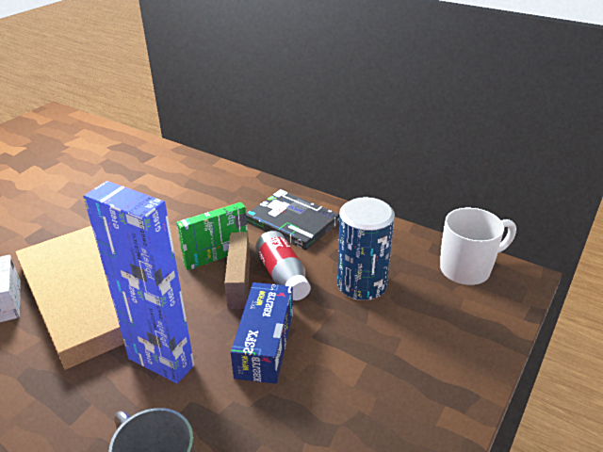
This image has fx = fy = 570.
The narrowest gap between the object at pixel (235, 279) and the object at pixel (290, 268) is 0.9 centimetres.
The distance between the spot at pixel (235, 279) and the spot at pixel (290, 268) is 7.3 centimetres.
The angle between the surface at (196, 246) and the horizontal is 90 deg.
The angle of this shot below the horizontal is 37 deg.
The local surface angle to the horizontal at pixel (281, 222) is 0 deg.
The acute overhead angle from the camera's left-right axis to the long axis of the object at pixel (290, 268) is 67 deg.
